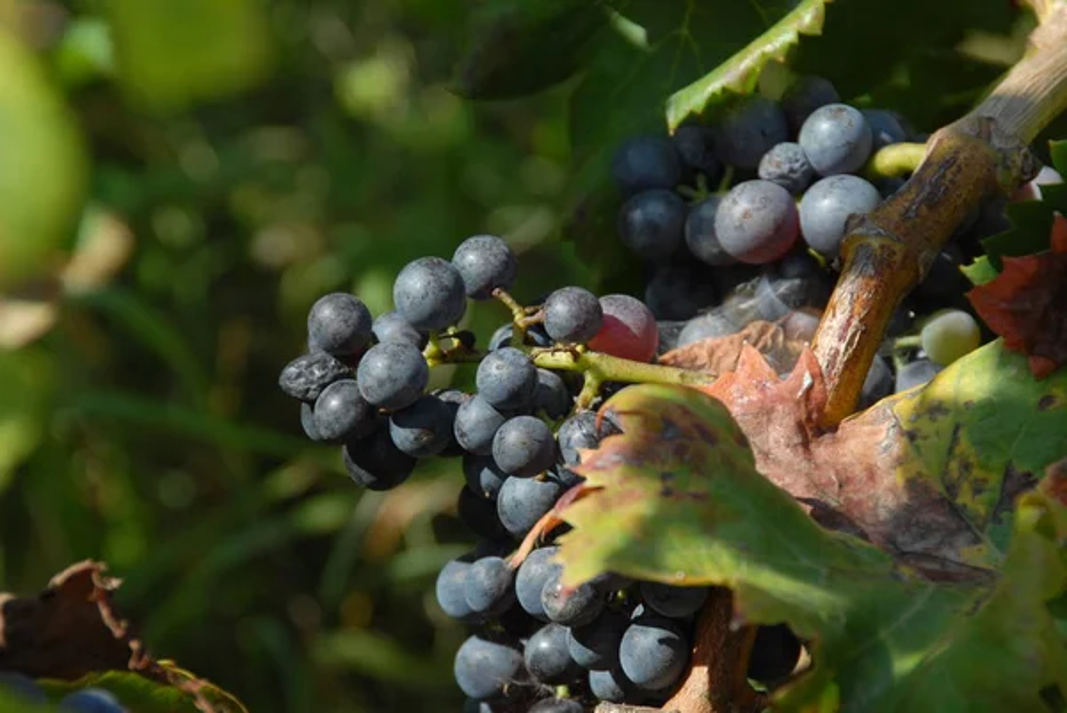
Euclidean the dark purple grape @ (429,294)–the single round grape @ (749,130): 8 cm.
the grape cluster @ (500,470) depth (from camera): 35 cm.
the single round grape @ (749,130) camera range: 39 cm.
